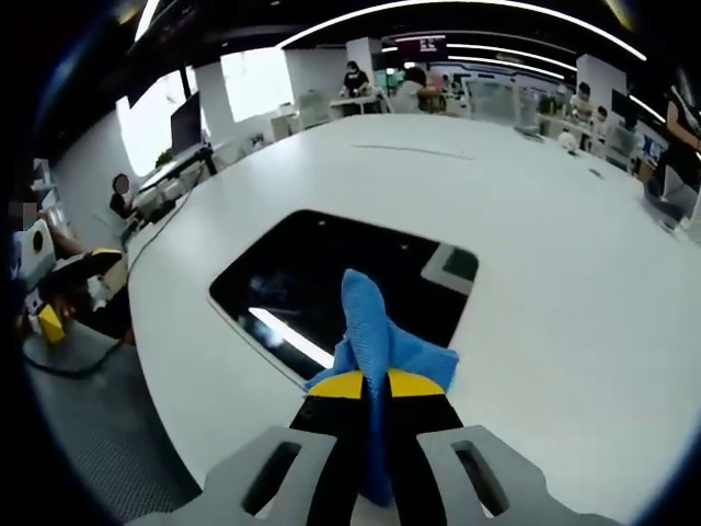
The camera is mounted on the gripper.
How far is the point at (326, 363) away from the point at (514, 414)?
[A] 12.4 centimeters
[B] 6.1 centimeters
[A] 12.4 centimeters
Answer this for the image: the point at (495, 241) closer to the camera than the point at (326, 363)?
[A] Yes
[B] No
[B] No
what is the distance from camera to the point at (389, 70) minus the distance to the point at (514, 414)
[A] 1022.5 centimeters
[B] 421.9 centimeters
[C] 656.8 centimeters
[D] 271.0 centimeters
[D] 271.0 centimeters
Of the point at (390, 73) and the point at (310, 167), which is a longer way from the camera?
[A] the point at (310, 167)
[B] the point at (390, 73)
[B] the point at (390, 73)
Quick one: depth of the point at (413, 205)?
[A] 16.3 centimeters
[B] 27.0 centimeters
[B] 27.0 centimeters
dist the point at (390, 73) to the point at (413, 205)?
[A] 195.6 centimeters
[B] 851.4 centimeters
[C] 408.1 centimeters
[C] 408.1 centimeters
